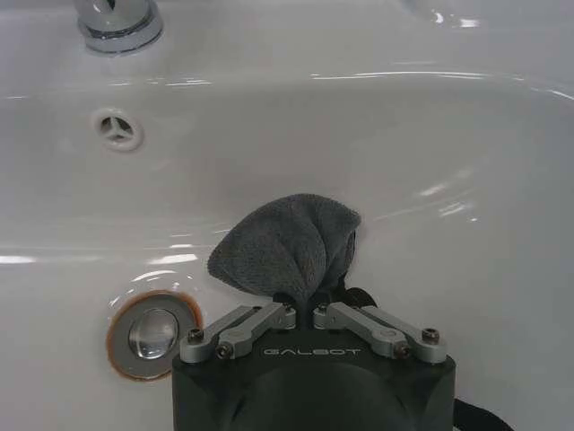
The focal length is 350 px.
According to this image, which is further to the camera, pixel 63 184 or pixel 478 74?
pixel 63 184

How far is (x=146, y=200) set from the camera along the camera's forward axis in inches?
9.62

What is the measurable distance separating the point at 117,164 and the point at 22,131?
0.183ft

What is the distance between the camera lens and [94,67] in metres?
0.207

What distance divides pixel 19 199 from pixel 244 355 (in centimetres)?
21.7

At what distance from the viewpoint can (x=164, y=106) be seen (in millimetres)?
200

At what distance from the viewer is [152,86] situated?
19.7 cm

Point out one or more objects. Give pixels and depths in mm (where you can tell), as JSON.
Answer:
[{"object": "small dark grey towel", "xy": [287, 247]}, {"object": "metal drain", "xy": [153, 330], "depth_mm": 248}]

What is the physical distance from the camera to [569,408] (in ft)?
0.673

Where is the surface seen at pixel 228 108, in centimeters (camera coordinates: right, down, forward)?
(-3.0, -6.2, 20.0)

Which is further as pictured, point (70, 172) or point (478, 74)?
point (70, 172)

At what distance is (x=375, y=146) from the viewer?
0.690 feet

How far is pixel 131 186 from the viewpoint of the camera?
0.237 meters

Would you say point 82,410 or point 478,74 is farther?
point 82,410

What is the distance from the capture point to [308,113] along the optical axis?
7.84 inches

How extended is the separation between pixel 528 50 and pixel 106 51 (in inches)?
9.67

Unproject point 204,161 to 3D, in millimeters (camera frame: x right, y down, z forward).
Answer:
(-49, -36, 224)

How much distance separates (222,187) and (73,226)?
118 millimetres
